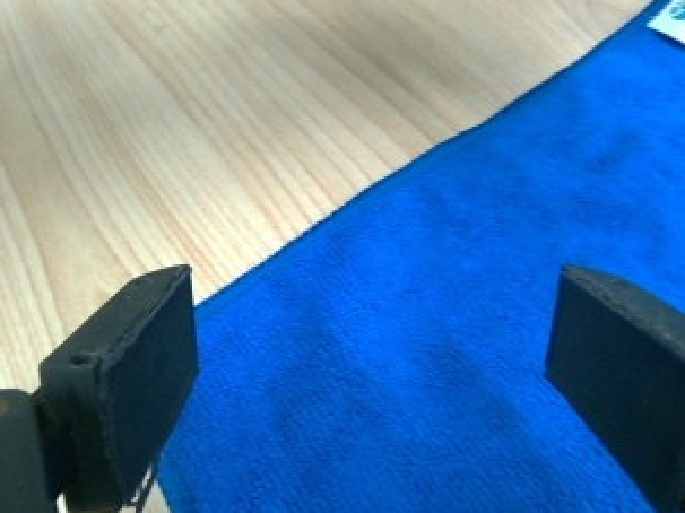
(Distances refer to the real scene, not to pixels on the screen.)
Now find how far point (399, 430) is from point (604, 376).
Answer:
The Euclidean distance from point (604, 376) to point (399, 430) measures 2.2 inches.
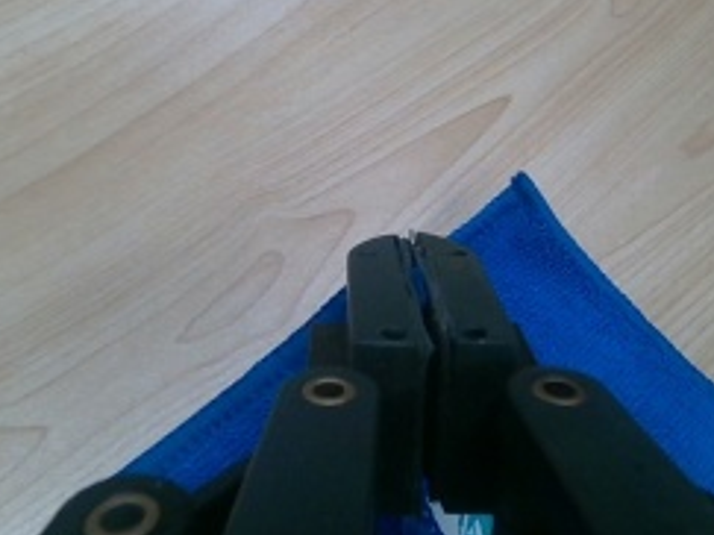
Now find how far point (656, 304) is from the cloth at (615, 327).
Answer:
The Euclidean distance from the cloth at (615, 327) to point (656, 304) measures 0.8 inches.
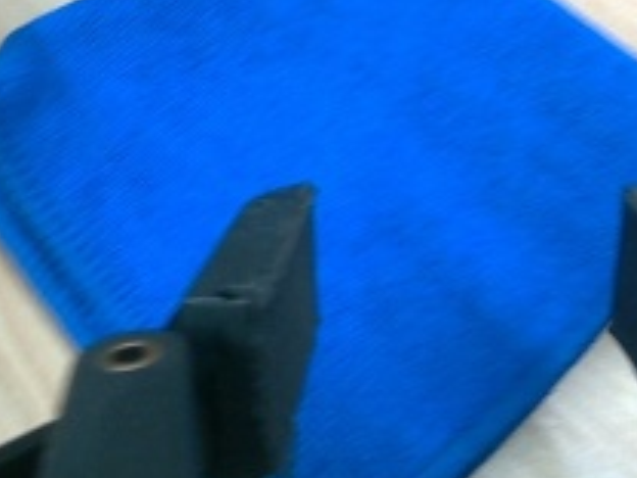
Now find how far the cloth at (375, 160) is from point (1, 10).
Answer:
The Euclidean distance from point (1, 10) to the cloth at (375, 160) measures 5.5 inches.
